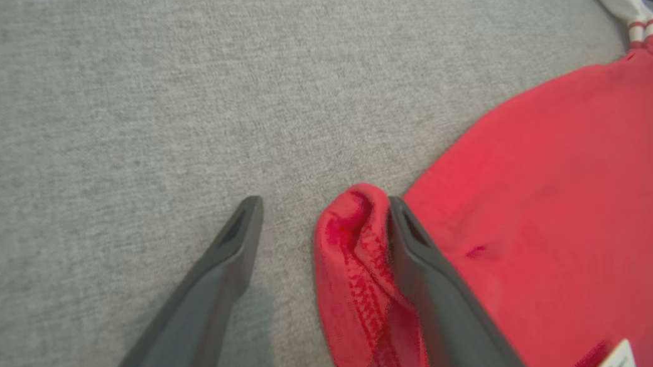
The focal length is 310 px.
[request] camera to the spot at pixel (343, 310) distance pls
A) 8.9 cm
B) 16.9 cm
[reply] A)
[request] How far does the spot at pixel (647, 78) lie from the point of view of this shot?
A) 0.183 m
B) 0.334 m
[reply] A)
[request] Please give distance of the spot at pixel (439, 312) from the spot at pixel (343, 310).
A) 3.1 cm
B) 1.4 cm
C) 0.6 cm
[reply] A)
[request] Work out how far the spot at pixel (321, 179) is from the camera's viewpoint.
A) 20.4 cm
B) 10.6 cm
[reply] B)
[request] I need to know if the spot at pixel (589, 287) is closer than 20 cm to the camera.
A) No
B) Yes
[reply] B)
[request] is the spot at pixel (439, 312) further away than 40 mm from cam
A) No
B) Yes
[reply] B)
